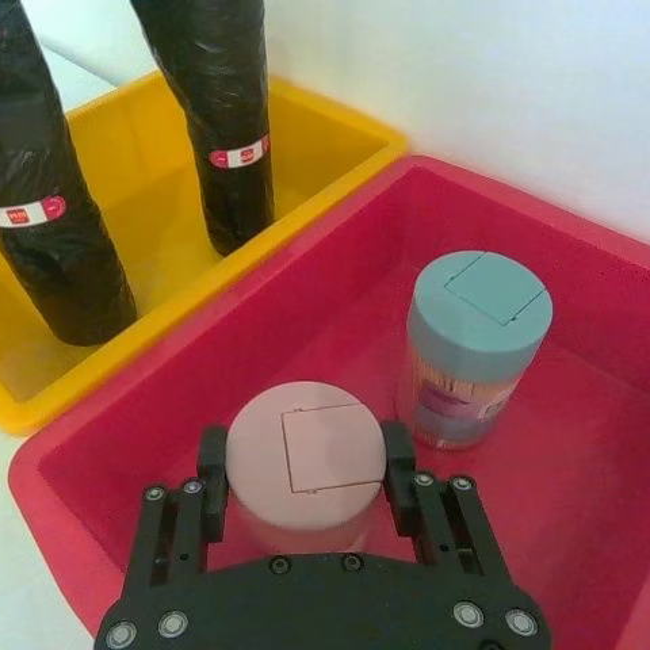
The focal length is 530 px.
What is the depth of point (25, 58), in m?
0.19
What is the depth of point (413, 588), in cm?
9.6
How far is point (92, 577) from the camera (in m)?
0.15
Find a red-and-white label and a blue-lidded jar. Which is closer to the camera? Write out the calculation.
Red-and-white label: at (244, 156), depth ~ 27.2 cm
Blue-lidded jar: at (481, 310), depth ~ 18.9 cm
Comparison: 18.9 < 27.2
Closer to the camera: blue-lidded jar
